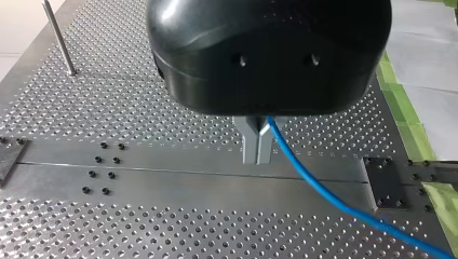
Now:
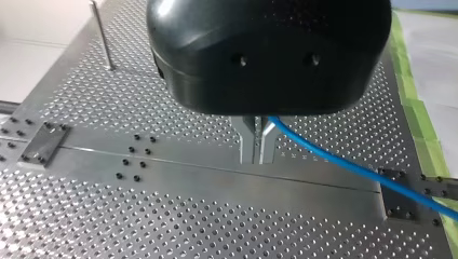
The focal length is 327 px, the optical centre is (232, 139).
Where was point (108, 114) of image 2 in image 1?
[71, 123]
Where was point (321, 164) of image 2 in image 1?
[304, 158]
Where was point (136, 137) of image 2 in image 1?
[103, 146]
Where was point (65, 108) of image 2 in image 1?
[22, 120]
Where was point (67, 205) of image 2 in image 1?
[28, 229]
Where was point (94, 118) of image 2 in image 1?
[56, 128]
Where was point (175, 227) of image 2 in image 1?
[152, 241]
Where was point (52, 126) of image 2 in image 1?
[8, 141]
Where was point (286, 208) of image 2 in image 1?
[272, 209]
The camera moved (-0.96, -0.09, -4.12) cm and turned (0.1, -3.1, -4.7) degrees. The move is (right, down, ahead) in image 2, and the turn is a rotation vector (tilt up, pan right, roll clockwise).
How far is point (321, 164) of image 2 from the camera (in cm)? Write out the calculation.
Same point in image 1: (304, 158)
Lens distortion: small
With the camera's turn undone = (304, 158) rotated by (-0.1, 3.1, 4.7) degrees = (321, 165)
Shift in y = 165 - 164 = 1 px, too small to triangulate
Estimated depth: about 60.1 cm
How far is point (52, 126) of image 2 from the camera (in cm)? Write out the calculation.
Same point in image 1: (8, 141)
Lens distortion: small
With the camera's turn undone = (8, 141) rotated by (-0.1, 3.1, 4.7) degrees = (34, 124)
Shift in x = 34 - 52 = -18 px
Pixels from centre = 34 - 232 = -198 px
Depth = (focal length * move right - pixels from centre * move ahead) / shift = (327 * (-0.96) - (-198) * (-4.12)) / (-18) = (-313.92 - 815.76) / (-18) = -1129.68 / (-18) = 62.8 cm
